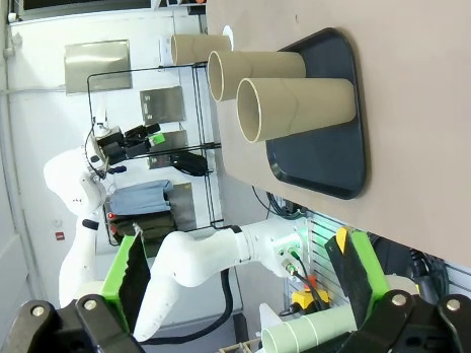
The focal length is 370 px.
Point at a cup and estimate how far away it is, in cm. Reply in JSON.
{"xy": [277, 109], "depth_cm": 45.1}
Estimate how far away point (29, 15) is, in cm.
383.4
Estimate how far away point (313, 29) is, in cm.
59.0
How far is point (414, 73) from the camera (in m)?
0.40
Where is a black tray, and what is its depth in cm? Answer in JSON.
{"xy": [321, 160], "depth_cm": 62.4}
